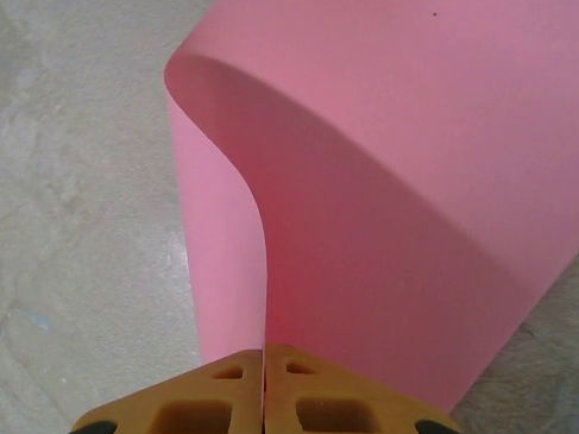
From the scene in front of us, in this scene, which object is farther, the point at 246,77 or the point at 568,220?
the point at 246,77

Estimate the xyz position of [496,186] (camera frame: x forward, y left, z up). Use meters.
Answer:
(0.092, -0.040, 0.006)

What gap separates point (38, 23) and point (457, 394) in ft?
0.53

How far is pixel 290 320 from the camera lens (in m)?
0.11

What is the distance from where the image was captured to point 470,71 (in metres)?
0.09

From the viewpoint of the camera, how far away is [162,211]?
129 millimetres

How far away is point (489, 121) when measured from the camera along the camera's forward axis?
0.303ft

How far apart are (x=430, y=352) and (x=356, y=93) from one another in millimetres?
57

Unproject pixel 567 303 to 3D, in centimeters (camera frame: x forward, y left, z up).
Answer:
(9.0, -5.2, -1.6)

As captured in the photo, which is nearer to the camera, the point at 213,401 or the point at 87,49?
the point at 213,401

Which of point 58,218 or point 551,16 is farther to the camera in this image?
point 58,218

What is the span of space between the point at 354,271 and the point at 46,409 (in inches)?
4.59

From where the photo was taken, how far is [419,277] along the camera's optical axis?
0.323 ft

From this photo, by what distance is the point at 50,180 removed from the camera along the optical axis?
147mm

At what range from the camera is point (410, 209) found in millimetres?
99

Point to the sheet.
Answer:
(421, 155)

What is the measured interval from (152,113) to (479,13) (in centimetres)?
8.5

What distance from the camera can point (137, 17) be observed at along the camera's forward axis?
0.428ft
